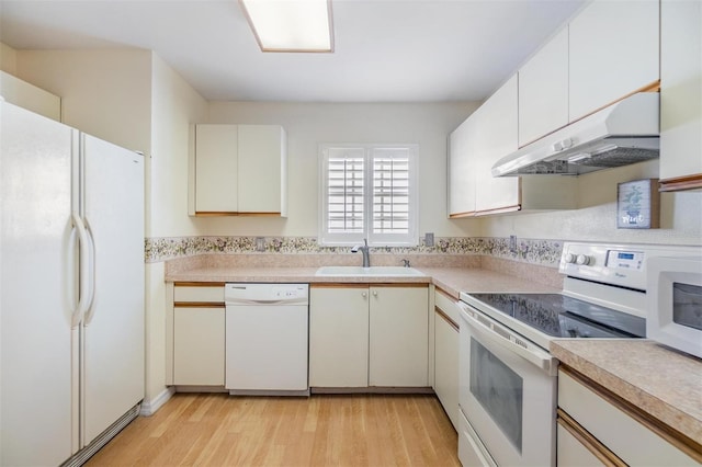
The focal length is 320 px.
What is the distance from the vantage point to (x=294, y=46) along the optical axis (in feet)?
6.36

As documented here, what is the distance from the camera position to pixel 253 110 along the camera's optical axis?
2.90 metres

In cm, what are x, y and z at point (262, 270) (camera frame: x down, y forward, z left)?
(30, 262, 72)

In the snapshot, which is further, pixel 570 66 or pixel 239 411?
pixel 239 411

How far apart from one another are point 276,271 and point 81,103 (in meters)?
1.72

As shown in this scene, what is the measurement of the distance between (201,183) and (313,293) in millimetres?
1324

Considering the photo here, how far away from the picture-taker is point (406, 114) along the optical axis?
2904 millimetres

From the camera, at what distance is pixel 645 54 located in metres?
0.97

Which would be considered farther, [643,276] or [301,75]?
[301,75]

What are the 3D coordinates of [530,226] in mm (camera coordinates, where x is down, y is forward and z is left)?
(-48, 2168, -1220)

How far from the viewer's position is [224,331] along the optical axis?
7.48 feet

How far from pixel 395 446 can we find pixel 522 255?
4.89 feet

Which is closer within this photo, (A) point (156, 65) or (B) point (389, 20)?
(B) point (389, 20)

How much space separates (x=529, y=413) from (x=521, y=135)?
1.28 meters

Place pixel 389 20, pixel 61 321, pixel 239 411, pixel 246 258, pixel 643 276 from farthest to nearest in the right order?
pixel 246 258 > pixel 239 411 > pixel 389 20 > pixel 61 321 > pixel 643 276

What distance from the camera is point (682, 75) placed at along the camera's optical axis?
85cm

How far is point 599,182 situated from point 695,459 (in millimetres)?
1333

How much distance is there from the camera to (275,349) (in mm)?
2266

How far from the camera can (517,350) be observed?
1097mm

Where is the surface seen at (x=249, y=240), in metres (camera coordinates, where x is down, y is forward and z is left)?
(0.06, 2.88, 0.92)

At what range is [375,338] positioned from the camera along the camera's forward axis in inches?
90.7

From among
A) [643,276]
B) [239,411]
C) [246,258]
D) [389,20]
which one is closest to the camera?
[643,276]

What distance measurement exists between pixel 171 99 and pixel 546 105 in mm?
2424
